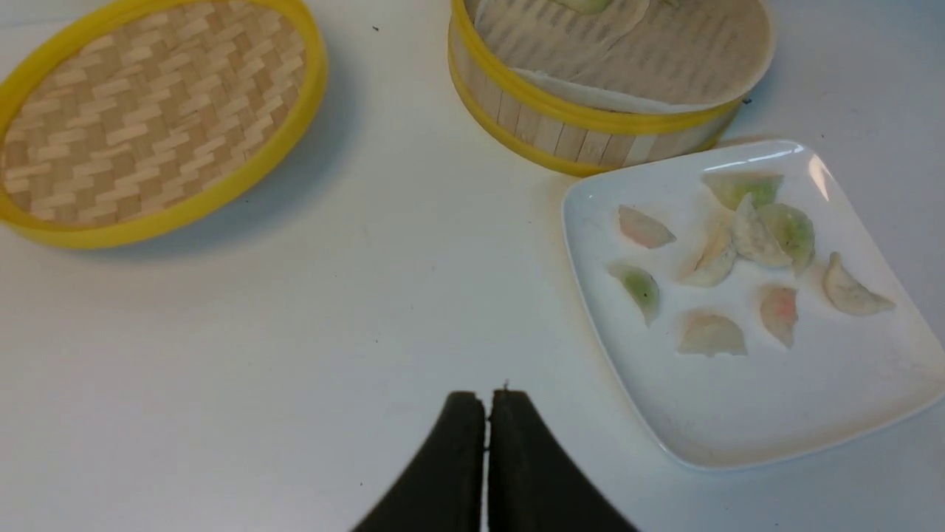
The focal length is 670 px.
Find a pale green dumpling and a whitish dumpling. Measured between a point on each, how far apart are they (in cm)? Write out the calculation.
Pale green dumpling: at (729, 185), depth ≈ 53.8 cm
Whitish dumpling: at (641, 226), depth ≈ 51.6 cm
Offset in the image plane ≈ 8.4 cm
Depth offset = 53.8 − 51.6 = 2.2 cm
Straight-line distance = √(offset in the image plane² + depth offset²) = √(8.4² + 2.2²) = 8.7 cm
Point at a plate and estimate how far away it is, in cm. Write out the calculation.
Location: (756, 408)
Edges: (697, 153), (812, 451)
Apparent size = √((812 − 697)² + (451 − 153)²) = 319 px
Real size ≈ 23.9 cm
Depth = focal length × real size ÷ apparent size = 670 × 23.9 ÷ 319 = 50.2 cm
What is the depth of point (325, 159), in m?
0.53
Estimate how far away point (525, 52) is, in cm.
56.5
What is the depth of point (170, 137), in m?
0.50
